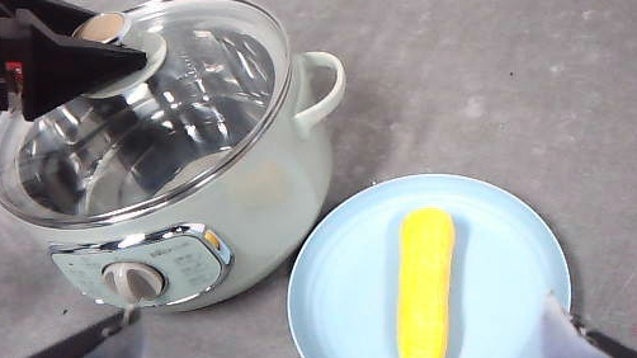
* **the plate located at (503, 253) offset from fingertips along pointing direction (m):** 0.273
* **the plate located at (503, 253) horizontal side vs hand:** right
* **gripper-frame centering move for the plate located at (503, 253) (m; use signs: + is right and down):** (0.117, 0.112)
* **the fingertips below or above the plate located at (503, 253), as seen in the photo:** below
